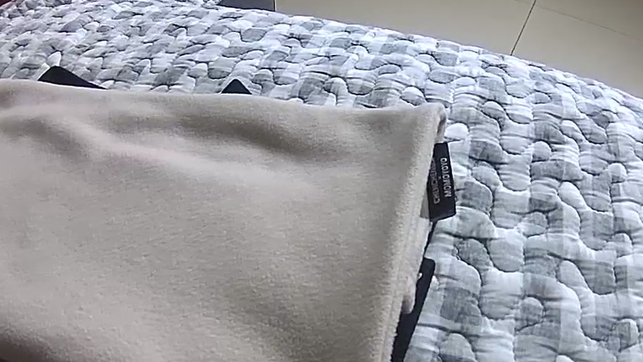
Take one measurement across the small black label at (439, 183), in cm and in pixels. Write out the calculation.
Actual size ≈ 3.3 cm
Endpoints: (436, 143), (443, 218)
Size in pixels = √((443 − 436)² + (218 − 143)²) = 75 px
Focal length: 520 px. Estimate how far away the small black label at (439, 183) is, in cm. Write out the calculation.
Depth = focal length × actual size / size in pixels = 520 × 3.3 / 75 = 22.9 cm
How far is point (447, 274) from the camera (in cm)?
22.3
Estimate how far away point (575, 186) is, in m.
0.262
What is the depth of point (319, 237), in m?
0.198
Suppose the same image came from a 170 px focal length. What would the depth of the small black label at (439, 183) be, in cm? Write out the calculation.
Depth = focal length × actual size / size in pixels = 170 × 3.3 / 75 = 7.5 cm
